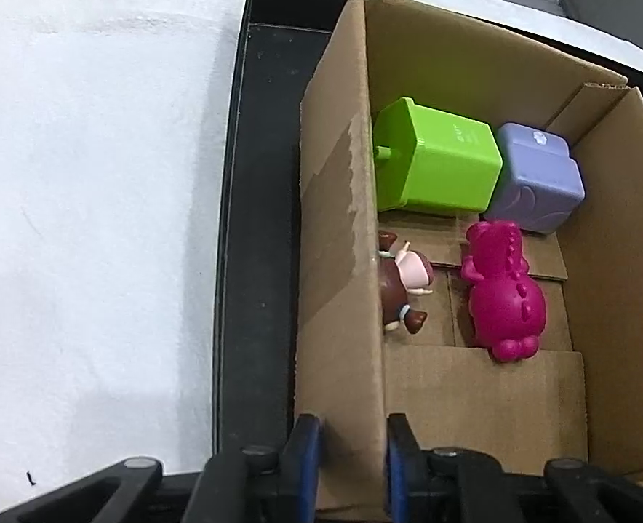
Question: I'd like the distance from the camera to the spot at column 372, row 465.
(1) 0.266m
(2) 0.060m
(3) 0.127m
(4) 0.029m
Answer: 3

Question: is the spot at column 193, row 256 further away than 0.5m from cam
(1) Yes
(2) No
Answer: 2

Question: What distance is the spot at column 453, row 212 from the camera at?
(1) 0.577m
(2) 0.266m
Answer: 2

